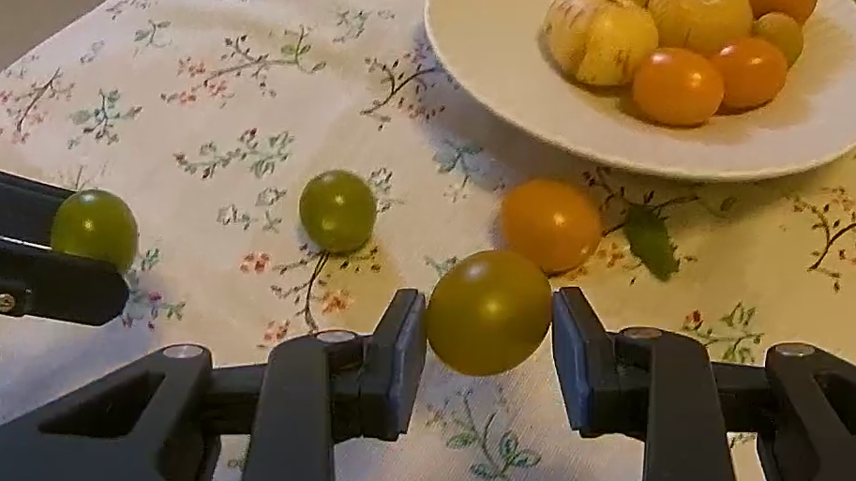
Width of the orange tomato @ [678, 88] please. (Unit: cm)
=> 3.7 centimetres
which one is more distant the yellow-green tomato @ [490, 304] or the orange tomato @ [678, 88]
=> The orange tomato
